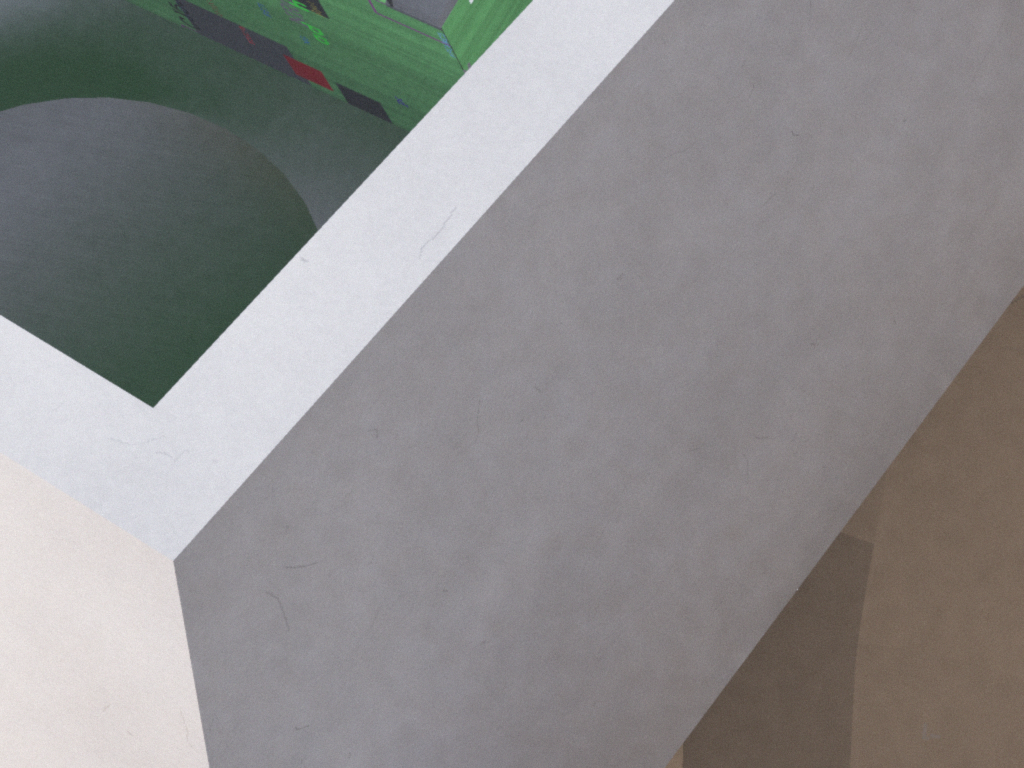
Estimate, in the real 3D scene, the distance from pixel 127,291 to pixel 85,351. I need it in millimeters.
16 mm
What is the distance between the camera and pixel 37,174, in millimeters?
590 mm
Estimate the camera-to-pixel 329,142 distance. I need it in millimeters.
589 mm
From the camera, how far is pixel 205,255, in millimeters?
578 mm
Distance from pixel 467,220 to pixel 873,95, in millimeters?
125 mm
